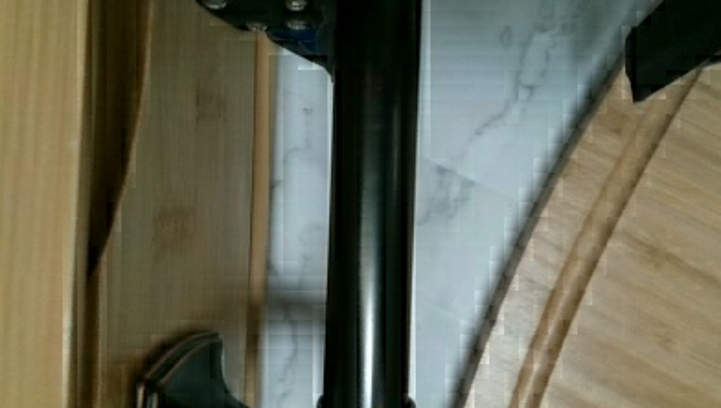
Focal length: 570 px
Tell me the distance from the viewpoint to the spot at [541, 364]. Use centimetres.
20.3 cm.
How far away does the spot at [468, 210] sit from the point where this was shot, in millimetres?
220 mm.
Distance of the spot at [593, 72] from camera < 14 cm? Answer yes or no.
No.
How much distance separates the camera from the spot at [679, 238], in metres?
0.197 m.
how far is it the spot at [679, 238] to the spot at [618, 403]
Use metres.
0.062 m.
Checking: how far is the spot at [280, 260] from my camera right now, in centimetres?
22.9 cm.
